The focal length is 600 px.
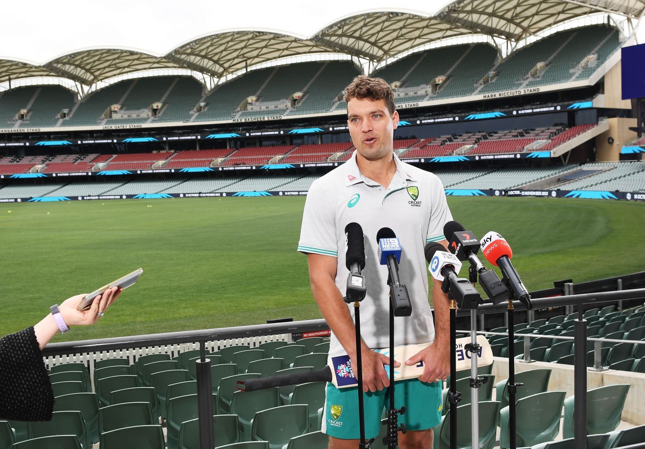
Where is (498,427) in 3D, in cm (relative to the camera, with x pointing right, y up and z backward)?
(163, -188, -547)

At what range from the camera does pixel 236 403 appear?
17.0 ft

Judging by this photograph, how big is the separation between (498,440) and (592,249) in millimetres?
17460

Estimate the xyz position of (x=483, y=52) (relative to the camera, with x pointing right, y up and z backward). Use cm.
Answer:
(1858, 1989, -6976)

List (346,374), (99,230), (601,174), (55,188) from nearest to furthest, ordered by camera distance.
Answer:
(346,374)
(99,230)
(601,174)
(55,188)

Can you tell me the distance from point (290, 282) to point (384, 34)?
54.9m

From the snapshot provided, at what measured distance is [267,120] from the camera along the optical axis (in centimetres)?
7609

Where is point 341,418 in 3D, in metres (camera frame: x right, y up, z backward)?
(0.09, -0.91, -2.76)

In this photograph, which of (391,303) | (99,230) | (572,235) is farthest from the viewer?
(99,230)

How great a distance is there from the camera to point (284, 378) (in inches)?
106

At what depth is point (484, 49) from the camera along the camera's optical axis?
70028 millimetres

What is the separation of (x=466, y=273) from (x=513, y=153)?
42.6 m

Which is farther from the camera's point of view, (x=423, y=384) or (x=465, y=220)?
(x=465, y=220)

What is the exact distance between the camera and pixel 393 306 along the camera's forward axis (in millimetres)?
2279

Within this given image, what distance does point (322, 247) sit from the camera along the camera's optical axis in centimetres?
279

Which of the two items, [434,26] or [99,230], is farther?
[434,26]

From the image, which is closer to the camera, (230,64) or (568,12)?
(568,12)

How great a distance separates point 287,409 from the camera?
4.46 meters

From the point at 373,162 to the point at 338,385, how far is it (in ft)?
3.56

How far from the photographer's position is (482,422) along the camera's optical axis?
422 cm

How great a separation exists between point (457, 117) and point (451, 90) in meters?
3.67

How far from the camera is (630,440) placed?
4.09 meters

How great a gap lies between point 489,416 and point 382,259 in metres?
2.43
